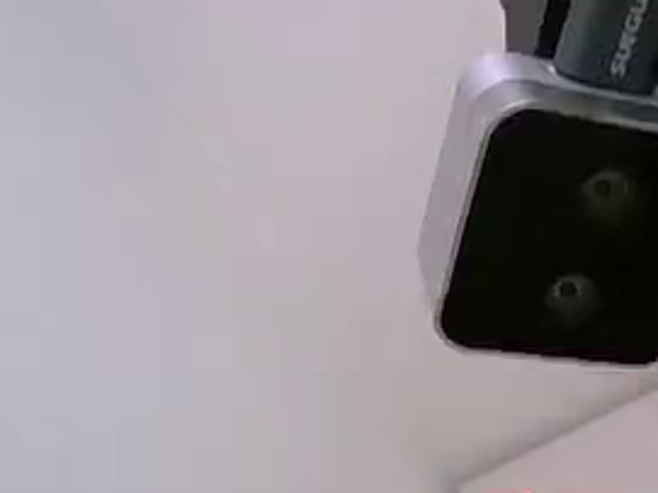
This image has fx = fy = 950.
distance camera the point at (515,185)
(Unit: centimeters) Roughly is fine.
~12 cm

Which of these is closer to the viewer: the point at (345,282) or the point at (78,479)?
the point at (78,479)

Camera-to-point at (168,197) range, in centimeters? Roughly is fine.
~85 cm

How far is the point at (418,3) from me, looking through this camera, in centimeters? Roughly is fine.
~85 cm

